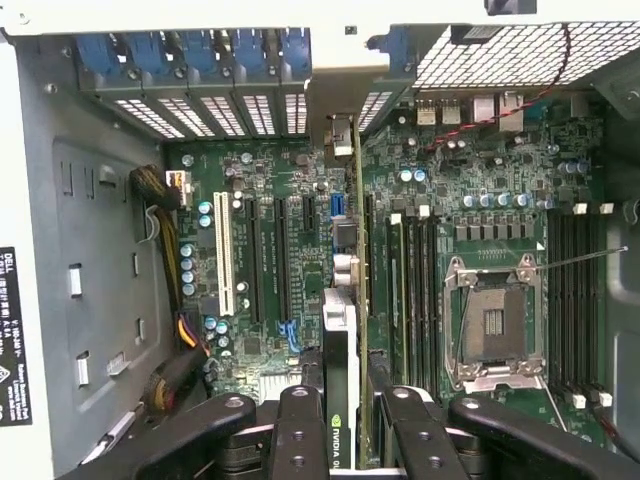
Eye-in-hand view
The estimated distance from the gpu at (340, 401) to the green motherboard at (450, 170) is 21.2 centimeters.
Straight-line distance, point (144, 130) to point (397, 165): 17.2 centimeters.
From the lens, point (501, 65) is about 21.8 centimeters away.
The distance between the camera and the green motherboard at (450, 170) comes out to 29.1 centimeters.
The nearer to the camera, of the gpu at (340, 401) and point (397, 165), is the gpu at (340, 401).
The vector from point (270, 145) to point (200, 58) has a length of 12.3 centimeters.
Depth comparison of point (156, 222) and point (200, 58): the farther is point (156, 222).
